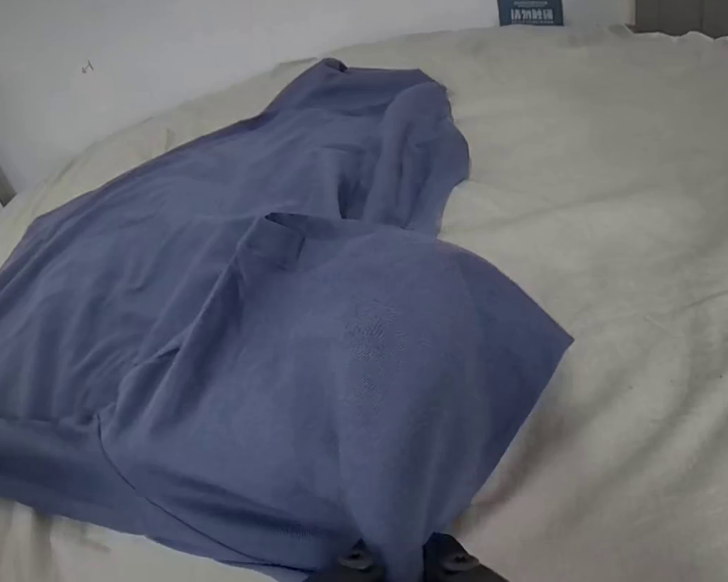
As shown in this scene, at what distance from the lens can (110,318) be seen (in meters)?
0.245

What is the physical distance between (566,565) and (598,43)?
767 millimetres

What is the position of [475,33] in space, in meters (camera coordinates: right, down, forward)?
(0.231, -0.597, 0.787)

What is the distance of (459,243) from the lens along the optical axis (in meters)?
0.215

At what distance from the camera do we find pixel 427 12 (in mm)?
911

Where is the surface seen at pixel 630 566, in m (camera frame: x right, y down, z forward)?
(0.086, 0.087, 0.089)

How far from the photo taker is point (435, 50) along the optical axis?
0.648 m

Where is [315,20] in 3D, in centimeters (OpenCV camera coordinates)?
(-14.5, -73.2, 94.3)

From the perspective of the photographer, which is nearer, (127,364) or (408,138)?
(127,364)

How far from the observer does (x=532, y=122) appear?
31.2cm

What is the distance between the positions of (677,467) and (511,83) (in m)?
0.427

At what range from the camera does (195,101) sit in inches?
36.31

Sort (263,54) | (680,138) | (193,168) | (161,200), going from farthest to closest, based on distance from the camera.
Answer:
(263,54) > (193,168) > (161,200) > (680,138)

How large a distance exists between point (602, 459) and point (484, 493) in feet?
0.150

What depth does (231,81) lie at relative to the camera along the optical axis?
1.052 m

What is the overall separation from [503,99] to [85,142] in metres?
1.404

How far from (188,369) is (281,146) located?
0.230 m

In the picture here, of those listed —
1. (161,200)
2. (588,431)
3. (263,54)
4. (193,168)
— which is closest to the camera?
(588,431)

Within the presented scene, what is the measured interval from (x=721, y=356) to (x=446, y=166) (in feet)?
0.686

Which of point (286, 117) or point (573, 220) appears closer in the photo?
point (573, 220)

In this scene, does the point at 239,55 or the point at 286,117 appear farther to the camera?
the point at 239,55

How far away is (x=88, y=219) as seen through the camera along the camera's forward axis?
38.1 cm

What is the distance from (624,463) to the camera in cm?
11.3
